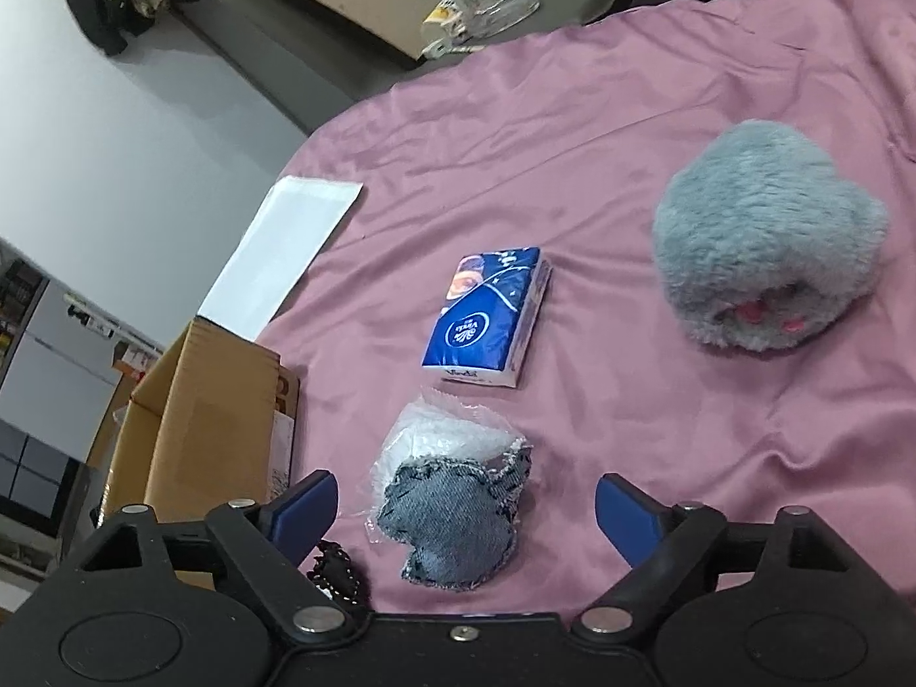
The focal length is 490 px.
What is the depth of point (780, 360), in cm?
17.0
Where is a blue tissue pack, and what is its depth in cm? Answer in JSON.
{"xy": [489, 318], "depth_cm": 23.5}
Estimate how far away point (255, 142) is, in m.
1.471
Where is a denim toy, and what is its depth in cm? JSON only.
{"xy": [450, 534], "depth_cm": 17.6}
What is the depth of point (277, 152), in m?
1.542
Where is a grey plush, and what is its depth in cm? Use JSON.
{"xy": [769, 255], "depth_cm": 13.3}
